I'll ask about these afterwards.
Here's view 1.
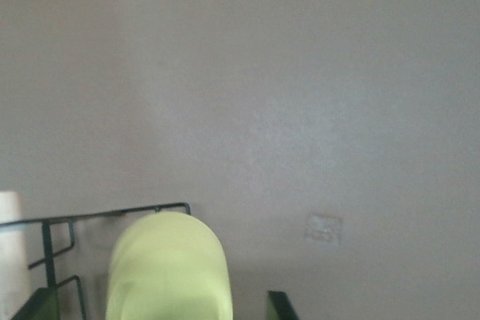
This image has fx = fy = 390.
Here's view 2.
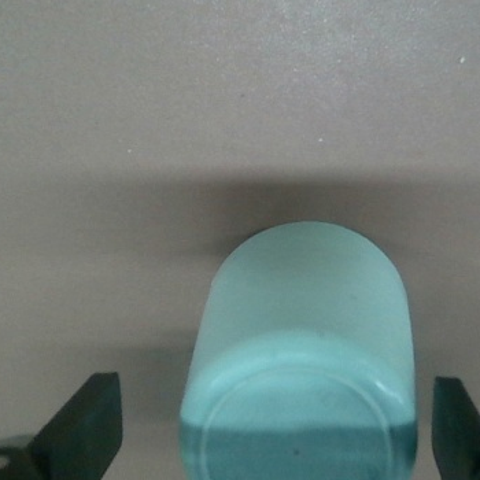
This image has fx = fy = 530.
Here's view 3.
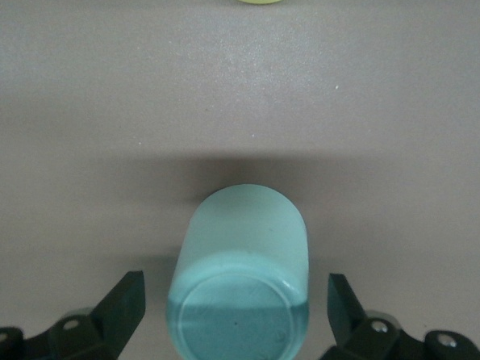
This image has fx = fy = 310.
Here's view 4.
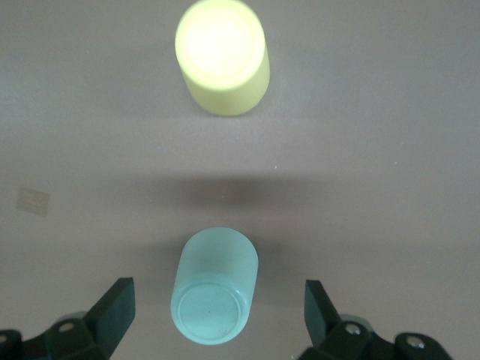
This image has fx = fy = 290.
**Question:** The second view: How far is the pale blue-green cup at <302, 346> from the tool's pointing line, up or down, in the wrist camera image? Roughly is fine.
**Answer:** up: 3 cm

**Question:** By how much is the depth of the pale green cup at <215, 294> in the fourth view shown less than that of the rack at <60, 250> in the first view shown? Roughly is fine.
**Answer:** 14 cm

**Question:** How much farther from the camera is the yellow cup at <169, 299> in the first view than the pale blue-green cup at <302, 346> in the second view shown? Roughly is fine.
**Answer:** 5 cm

